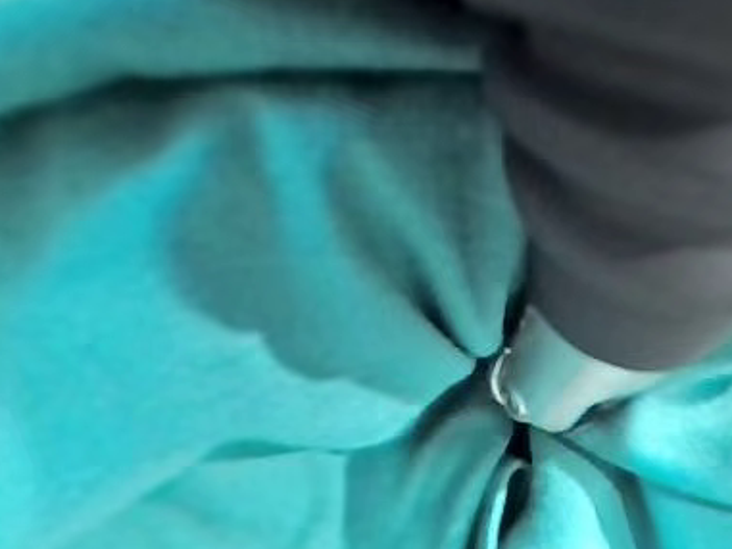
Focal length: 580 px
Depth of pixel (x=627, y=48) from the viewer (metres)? Roughly 0.070 metres.
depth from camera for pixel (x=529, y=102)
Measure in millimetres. 84 millimetres from the camera.
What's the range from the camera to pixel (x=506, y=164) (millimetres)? Close to 102 millimetres.
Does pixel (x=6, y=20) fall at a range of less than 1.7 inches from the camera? no
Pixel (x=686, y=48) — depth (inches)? Estimated at 2.6 inches.
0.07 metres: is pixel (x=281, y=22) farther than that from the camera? yes
